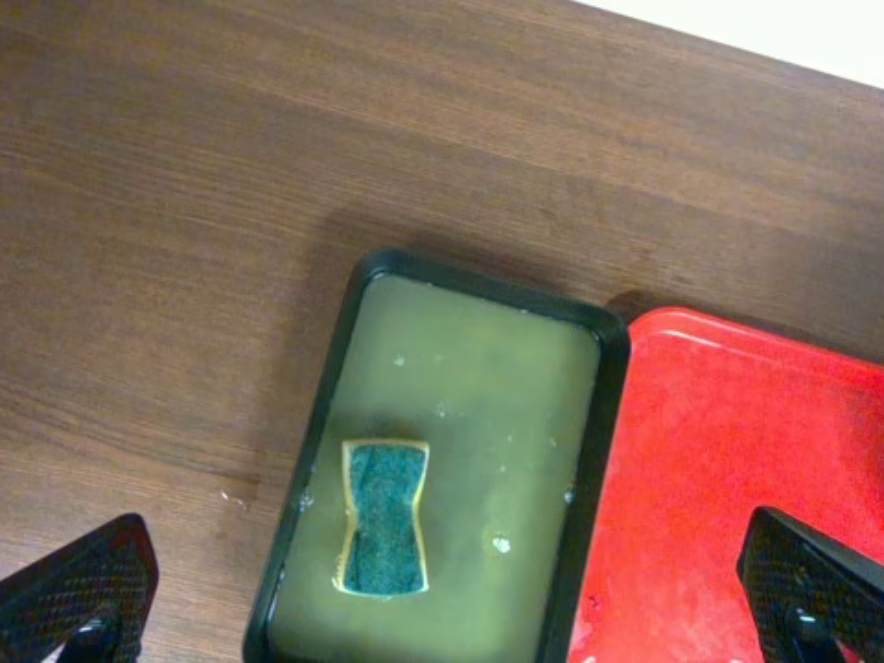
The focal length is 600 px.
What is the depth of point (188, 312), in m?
0.40
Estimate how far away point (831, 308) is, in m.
0.46
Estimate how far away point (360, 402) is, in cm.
40.1
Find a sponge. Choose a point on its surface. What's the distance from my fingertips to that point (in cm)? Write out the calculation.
Where the fingertips would meet: pixel (447, 544), depth ≈ 9.5 cm
Sponge: pixel (383, 463), depth ≈ 37.0 cm
Ahead = object depth - fingertip depth = 37.0 - 9.5 = 27.5 cm
Right of the fingertips ≈ -4.2 cm
Down from the fingertips ≈ 4.7 cm
Total distance = sqrt(ahead^2 + right^2 + down^2) = sqrt(27.5^2 + (-4.2)^2 + 4.7^2) = 28.2 cm
